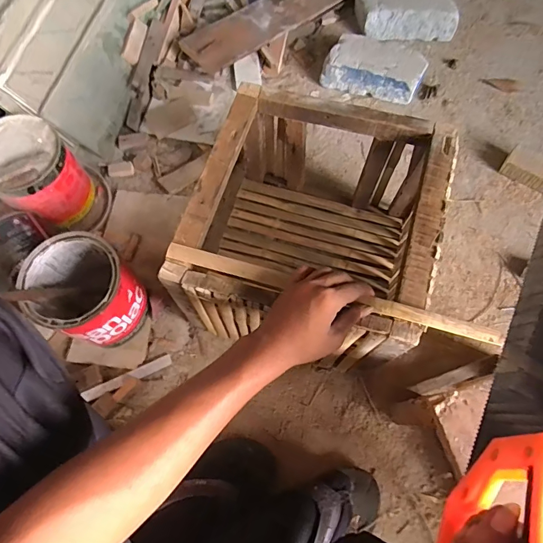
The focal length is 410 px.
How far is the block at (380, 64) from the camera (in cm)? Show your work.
Edge pixels: (324, 59), (422, 79)
Actual size ≈ 21.9 cm
Apparent size = √((422 - 324)² + (79 - 59)²) = 100 px
Depth = focal length · actual size / apparent size = 410 · 21.9 / 100 = 89.8 cm
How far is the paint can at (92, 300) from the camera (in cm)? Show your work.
Edge pixels: (14, 287), (144, 287)
Actual size ≈ 21.5 cm
Apparent size = 144 - 14 = 130 px
Depth = focal length · actual size / apparent size = 410 · 21.5 / 130 = 67.8 cm
